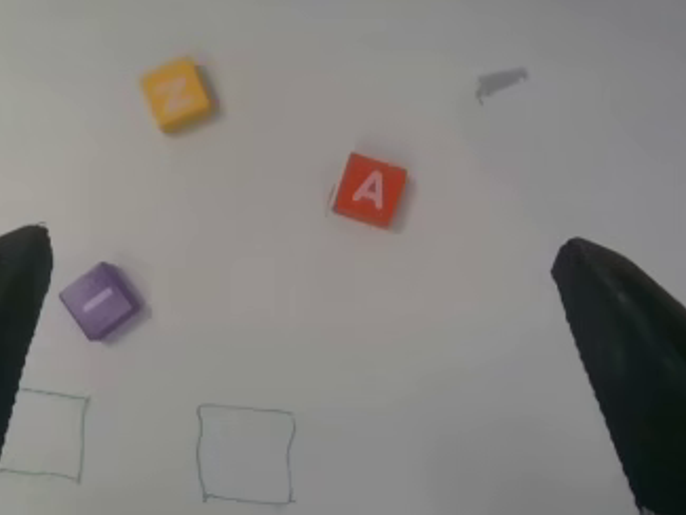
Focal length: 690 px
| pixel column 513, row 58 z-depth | 378 mm |
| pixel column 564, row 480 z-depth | 355 mm |
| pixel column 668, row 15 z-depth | 386 mm |
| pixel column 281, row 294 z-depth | 357 mm |
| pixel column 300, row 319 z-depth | 356 mm |
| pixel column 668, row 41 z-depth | 384 mm |
